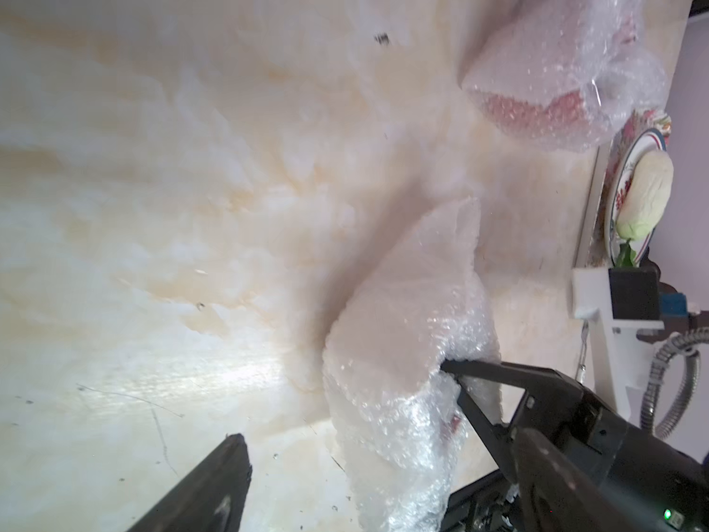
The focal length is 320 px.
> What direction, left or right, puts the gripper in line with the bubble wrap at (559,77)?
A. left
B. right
B
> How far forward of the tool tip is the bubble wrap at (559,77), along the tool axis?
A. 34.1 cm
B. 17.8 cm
B
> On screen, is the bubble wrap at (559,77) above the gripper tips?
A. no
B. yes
B
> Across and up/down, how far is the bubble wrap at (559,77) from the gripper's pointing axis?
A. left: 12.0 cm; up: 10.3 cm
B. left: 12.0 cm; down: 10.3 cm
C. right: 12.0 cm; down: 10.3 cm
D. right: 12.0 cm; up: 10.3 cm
D
